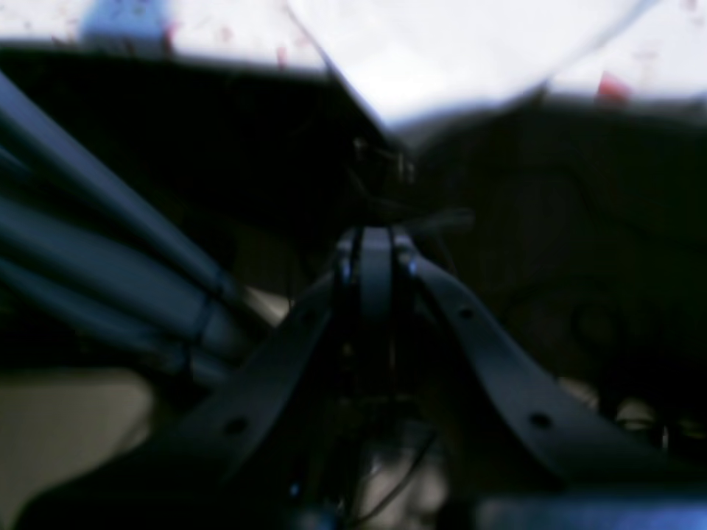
The distance from the camera to pixel 40,42 is 291 millimeters.
In the comparison between pixel 325,28 and pixel 317,303, the closer to the camera is pixel 317,303.
Ranking pixel 59,28 and pixel 571,57 by depth, the farther comes out as pixel 59,28.
Judging by eye, pixel 347,31 is 221 millimeters from the camera.
In the real scene, pixel 325,28 and pixel 40,42 are separated by 213 millimeters, point to point.
Taking depth into account, pixel 571,57 and pixel 347,31 are 117 millimeters apart.
